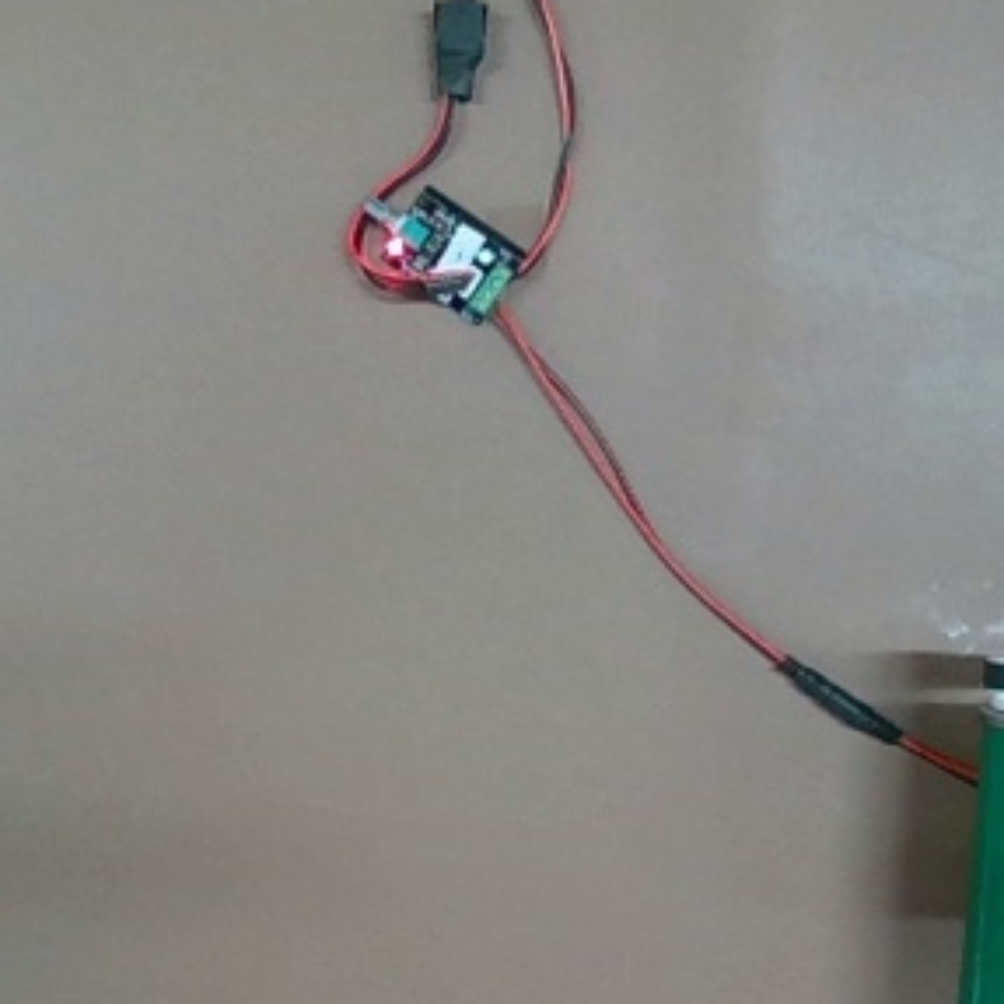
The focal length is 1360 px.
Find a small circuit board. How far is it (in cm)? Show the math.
Pixel: (442, 243)
Edges: (396, 219), (501, 288)
Size in pixels = √((501 − 396)² + (288 − 219)²) = 126 px
True size ≈ 5.0 cm
Distance from the camera = focal length × true size / size in pixels = 1360 × 5.0 / 126 = 54.0 cm
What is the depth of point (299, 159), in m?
0.546
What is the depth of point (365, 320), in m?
0.555
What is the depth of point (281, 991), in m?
0.594
